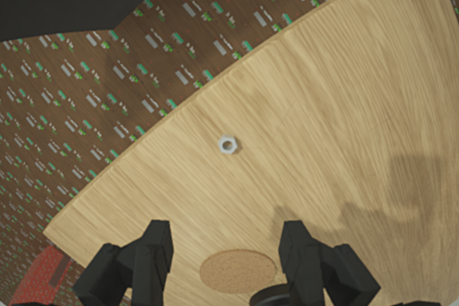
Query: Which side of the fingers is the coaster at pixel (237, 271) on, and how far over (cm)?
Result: 1.4 cm right
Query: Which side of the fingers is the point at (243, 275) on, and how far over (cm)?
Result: 2.2 cm right
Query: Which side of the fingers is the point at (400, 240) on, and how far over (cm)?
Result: 22.9 cm right
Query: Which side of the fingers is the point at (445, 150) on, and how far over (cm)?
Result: 24.1 cm right
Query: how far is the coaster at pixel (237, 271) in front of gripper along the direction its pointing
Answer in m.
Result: 0.096 m
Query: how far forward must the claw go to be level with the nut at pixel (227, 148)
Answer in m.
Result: 0.094 m
